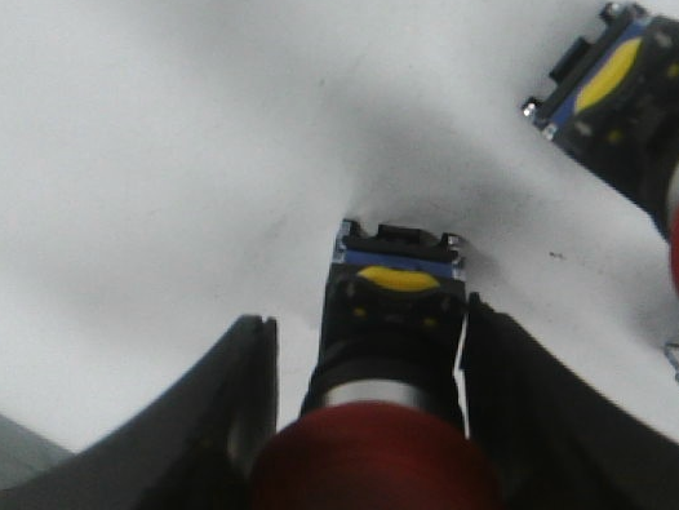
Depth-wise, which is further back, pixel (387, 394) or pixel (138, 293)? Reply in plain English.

In this photo, of pixel (387, 394) and pixel (138, 293), the more distant one is pixel (138, 293).

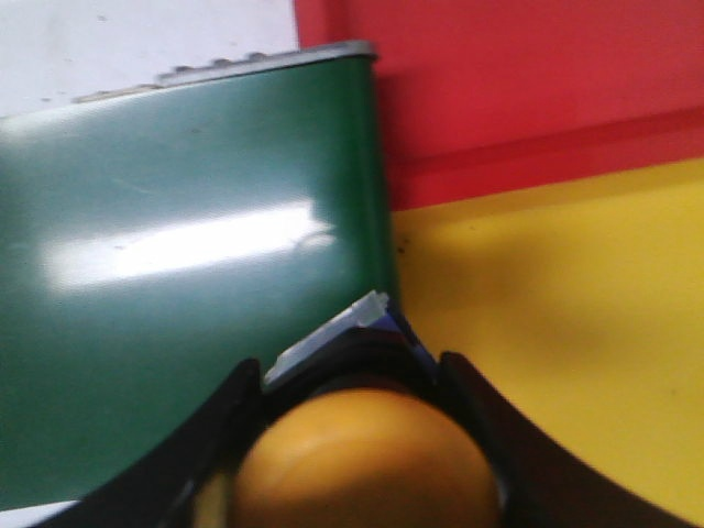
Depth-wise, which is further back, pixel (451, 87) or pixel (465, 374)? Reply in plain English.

In this photo, of pixel (451, 87) and pixel (465, 374), the more distant one is pixel (451, 87).

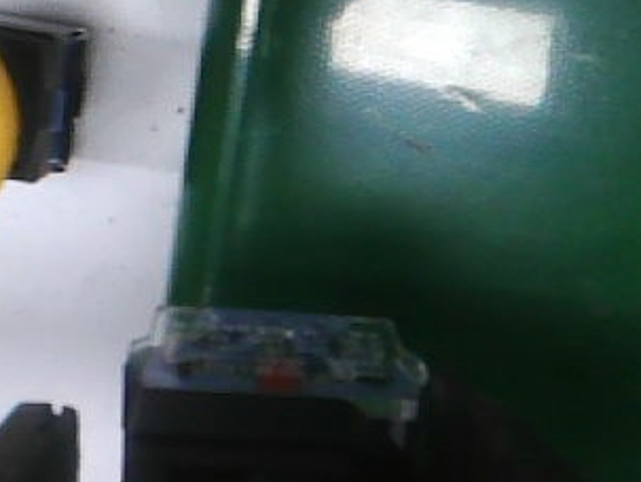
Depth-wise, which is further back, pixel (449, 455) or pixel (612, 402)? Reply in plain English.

In this photo, of pixel (449, 455) and pixel (612, 402), the more distant one is pixel (612, 402).

